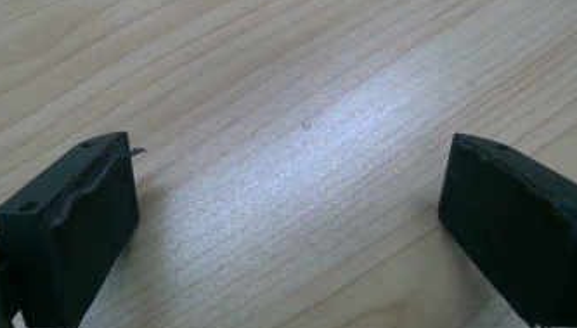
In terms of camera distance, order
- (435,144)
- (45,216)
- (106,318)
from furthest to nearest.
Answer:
(435,144) → (106,318) → (45,216)

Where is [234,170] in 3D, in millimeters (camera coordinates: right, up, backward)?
(-16, -2, -107)

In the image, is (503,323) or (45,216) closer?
(45,216)

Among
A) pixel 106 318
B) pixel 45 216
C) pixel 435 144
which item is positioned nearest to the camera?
pixel 45 216

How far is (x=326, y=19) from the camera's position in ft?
0.43

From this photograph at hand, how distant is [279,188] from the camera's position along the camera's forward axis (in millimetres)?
106

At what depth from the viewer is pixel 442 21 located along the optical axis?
0.14 meters

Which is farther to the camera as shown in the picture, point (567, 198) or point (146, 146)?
point (146, 146)

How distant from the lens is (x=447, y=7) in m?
0.14

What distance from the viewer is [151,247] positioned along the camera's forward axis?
9.7cm

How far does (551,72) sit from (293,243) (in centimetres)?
10.5

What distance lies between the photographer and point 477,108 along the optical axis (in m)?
0.12

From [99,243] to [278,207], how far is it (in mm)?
47

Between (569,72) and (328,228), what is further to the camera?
(569,72)

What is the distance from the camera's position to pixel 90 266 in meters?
0.07

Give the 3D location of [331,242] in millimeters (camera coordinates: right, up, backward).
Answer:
(11, -21, -101)

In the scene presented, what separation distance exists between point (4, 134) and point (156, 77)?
0.157 feet

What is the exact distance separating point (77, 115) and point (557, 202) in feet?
0.40

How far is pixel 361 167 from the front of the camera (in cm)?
11.1

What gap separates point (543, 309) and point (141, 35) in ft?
0.43

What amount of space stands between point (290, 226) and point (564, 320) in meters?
0.06

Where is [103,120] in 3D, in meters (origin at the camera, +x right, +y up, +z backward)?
(-0.056, 0.013, -0.110)

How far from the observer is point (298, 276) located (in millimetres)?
97
